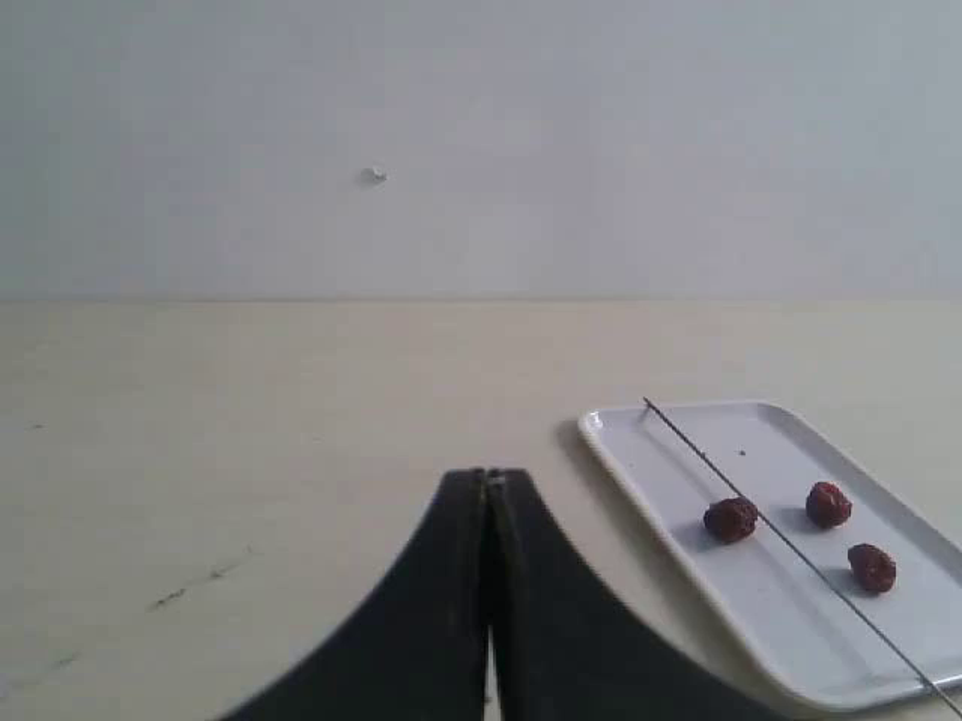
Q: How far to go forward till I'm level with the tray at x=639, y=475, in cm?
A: The fingertips would come level with the tray at x=639, y=475 after a forward move of 33.9 centimeters.
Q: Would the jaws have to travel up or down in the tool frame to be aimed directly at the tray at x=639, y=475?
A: For pointing at the tray at x=639, y=475, the required vertical shift in the tool frame is down.
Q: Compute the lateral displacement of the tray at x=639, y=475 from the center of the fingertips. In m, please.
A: I need to move sideways to line up with the tray at x=639, y=475, and the move is 0.109 meters right.
